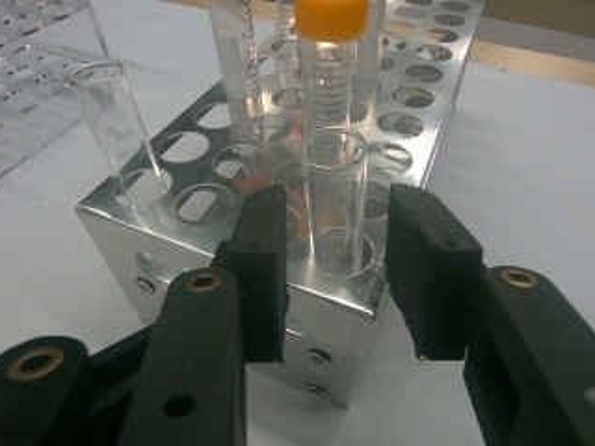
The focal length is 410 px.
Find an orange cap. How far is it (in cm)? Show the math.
Location: (331, 21)
Edges: (296, 21), (367, 21)
Size in pixels = 367 - 296 = 71 px
Physical size ≈ 2.0 cm
Depth = focal length × physical size / size in pixels = 410 × 2.0 / 71 = 11.5 cm
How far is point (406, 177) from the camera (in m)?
0.14
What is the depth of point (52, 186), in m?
0.24
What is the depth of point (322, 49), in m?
0.12
